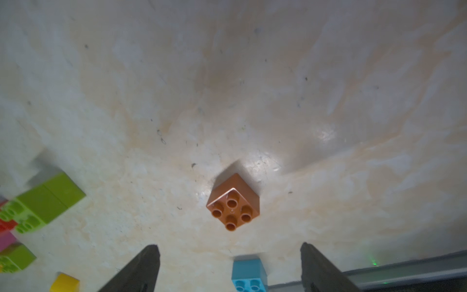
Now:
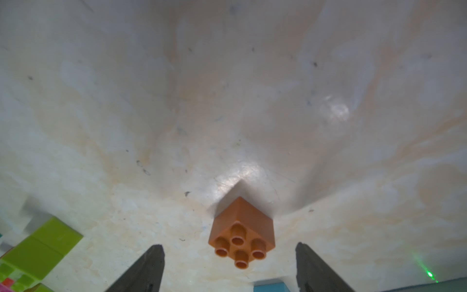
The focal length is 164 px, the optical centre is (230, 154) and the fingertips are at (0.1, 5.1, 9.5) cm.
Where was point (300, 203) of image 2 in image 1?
[282, 185]
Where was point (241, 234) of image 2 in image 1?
[235, 198]
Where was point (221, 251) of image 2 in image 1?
[217, 212]
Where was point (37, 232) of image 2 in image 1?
[47, 182]
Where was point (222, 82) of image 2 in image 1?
[239, 78]
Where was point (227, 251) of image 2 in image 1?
[221, 212]
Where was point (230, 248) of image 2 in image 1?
[224, 211]
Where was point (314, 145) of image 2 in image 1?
[298, 138]
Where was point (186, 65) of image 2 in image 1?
[215, 61]
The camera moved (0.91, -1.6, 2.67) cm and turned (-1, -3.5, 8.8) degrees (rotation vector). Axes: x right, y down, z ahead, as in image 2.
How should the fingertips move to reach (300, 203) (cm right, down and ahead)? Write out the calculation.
Same point in image 1: (282, 185)
Lens distortion: small
Corrected for the turn = (282, 185) rotated by (1, 3.5, -8.8) degrees = (297, 173)
Shift in y = 173 - 203 = -30 px
Pixels from centre = 173 - 154 = 19 px
Depth = (focal length · move down - pixels from centre · move ahead) / shift = (164 · (-1.6) - 19 · 2.67) / (-30) = (-262.4 - 50.73) / (-30) = -313.13 / (-30) = 10.4 cm
Right of the camera ≈ 4.4 cm
Down from the camera ≈ 2.9 cm
Offset = (right, down, depth) - fingertips = (4.4, 2.9, 10.4) - (0.1, 5.1, 9.5) = (4.3, -2.2, 0.9) cm
Between the fingers? no
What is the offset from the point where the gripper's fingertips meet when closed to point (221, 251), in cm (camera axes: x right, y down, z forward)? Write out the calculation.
Same point in image 1: (217, 212)
Lens distortion: small, but non-square pixels can throw off triangulation
Depth ≈ 11.2 cm
Right of the camera ≈ -0.6 cm
Down from the camera ≈ 6.1 cm
Offset = (right, down, depth) - fingertips = (-0.6, 6.1, 11.2) - (0.1, 5.1, 9.5) = (-0.7, 1.0, 1.7) cm
Between the fingers? maybe
